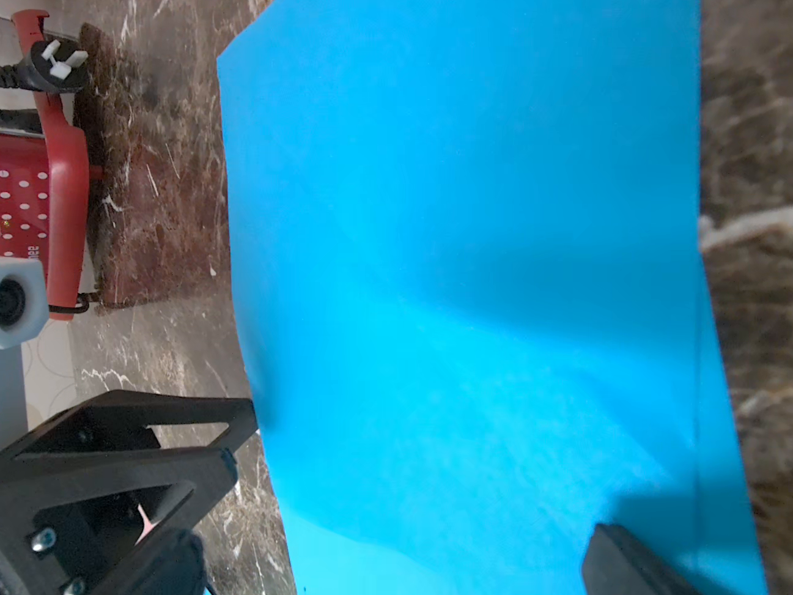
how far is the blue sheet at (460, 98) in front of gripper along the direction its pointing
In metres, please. 0.058 m.
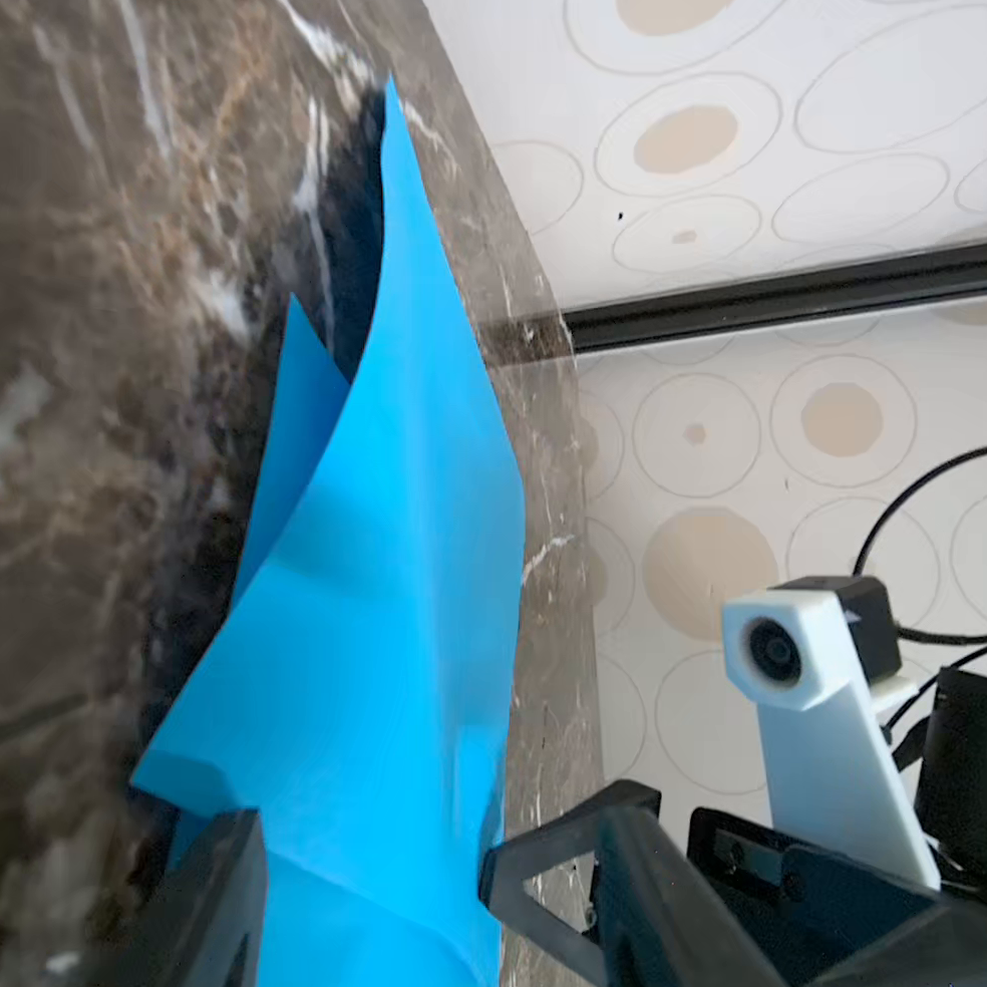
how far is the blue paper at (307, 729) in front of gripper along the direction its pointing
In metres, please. 0.025 m.
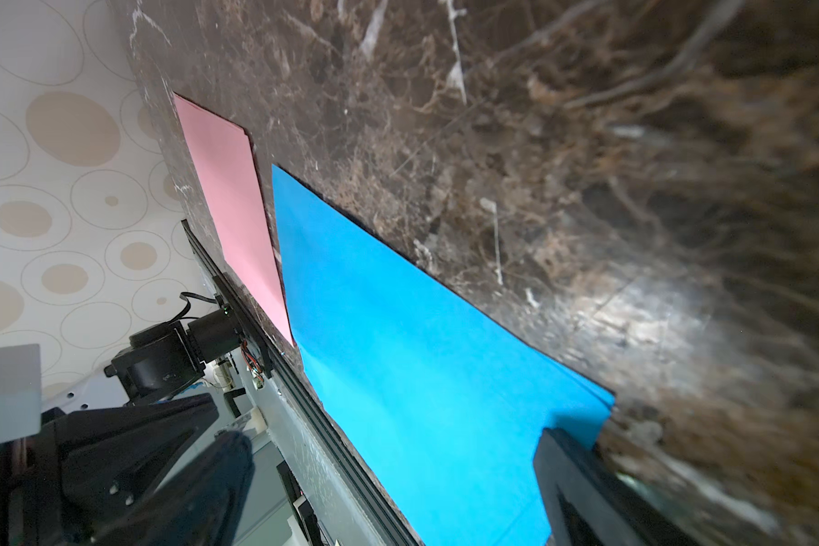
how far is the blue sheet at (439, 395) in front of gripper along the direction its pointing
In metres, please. 0.034 m.
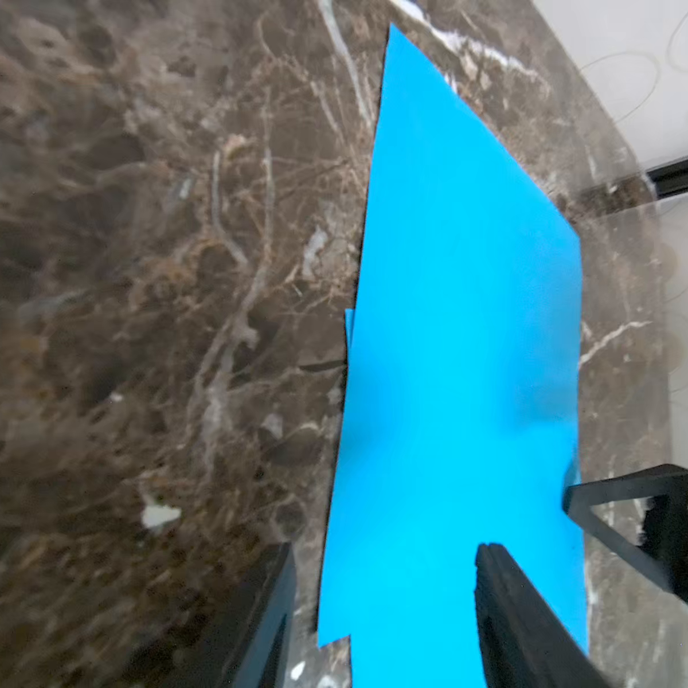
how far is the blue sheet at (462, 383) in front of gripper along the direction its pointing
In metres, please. 0.074 m.
